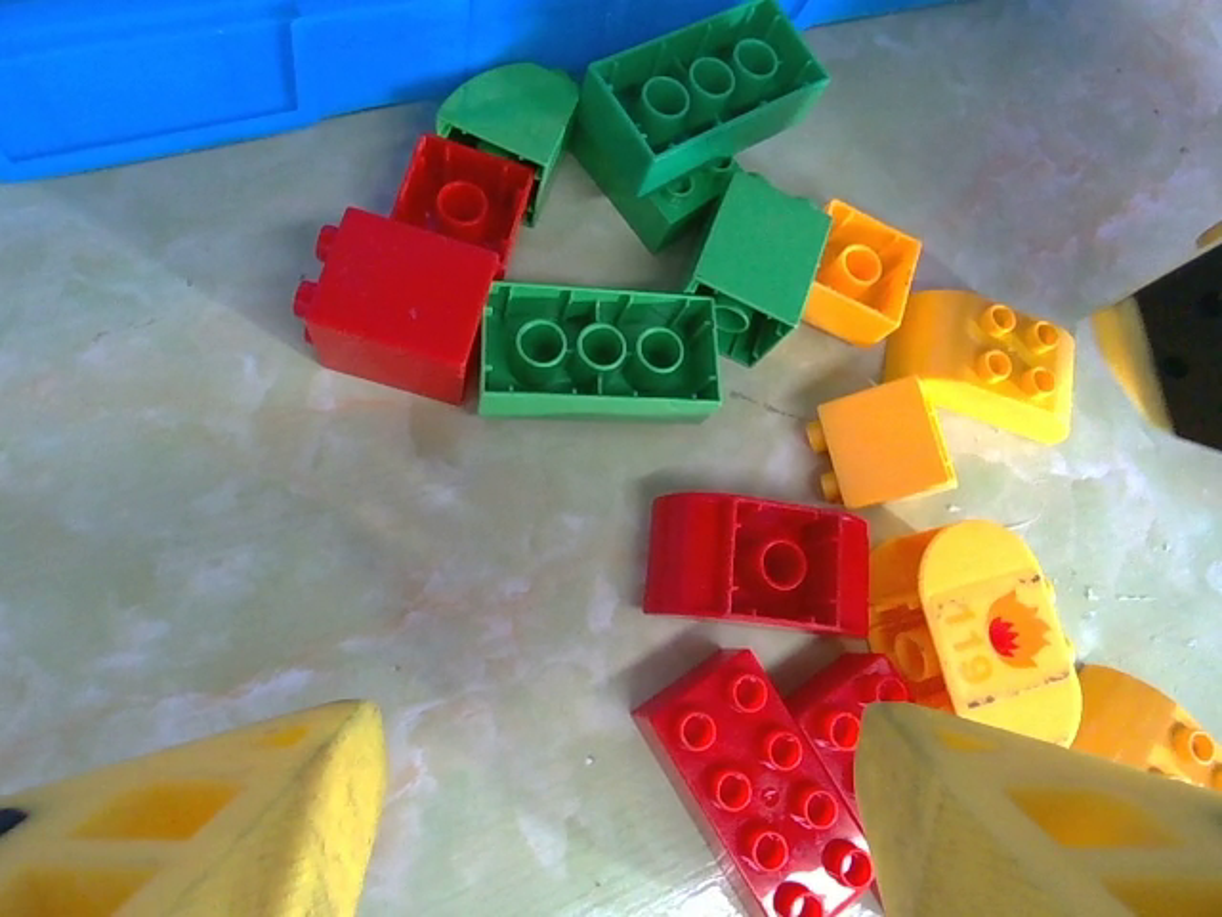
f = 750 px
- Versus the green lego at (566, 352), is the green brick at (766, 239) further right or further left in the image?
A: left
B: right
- B
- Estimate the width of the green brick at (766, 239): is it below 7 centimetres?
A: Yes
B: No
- A
